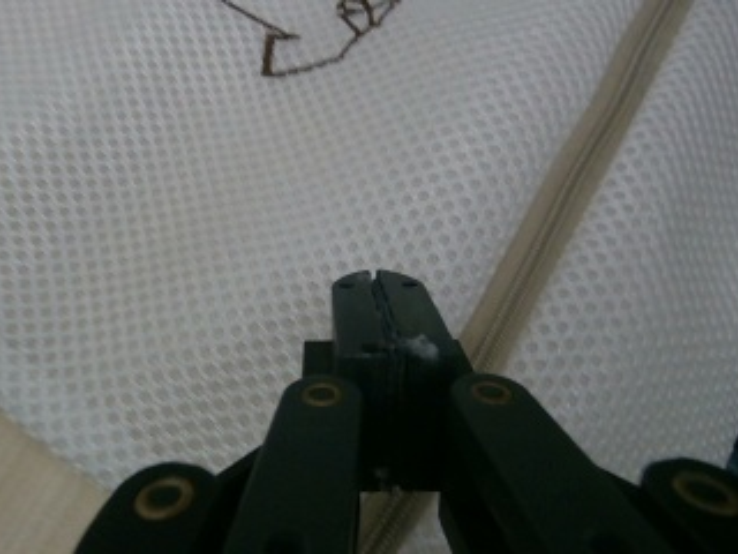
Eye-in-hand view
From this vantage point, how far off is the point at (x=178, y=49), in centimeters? 15.7 centimeters.
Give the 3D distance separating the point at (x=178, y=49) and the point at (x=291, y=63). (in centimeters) 3.6 centimeters.
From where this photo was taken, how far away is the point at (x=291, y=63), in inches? 6.4 inches.
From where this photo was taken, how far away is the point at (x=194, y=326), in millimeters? 129 millimeters.
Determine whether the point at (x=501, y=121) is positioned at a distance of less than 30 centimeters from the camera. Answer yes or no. Yes.
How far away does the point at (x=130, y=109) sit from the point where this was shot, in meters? 0.150 meters.
